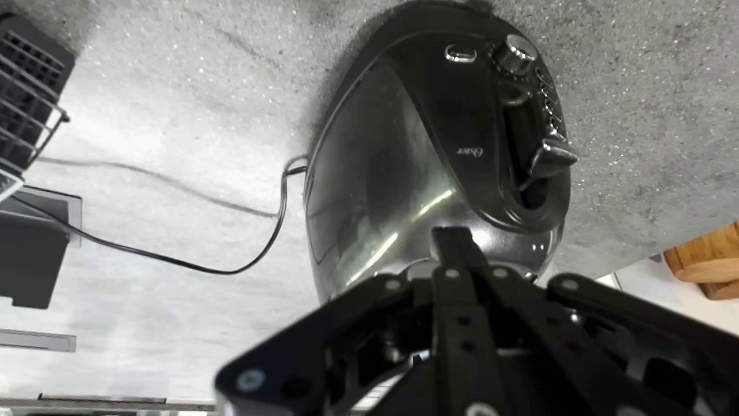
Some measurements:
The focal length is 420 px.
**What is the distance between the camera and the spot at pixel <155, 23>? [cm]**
Approx. 31.1 centimeters

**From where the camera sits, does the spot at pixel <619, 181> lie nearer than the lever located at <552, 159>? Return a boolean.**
False

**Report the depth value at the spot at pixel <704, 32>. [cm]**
Approx. 33.7 centimeters

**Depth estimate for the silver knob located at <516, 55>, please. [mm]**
Approx. 265 millimeters

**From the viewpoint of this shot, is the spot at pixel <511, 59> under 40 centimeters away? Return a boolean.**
True

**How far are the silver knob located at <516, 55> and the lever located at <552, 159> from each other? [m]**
Approx. 0.070 meters

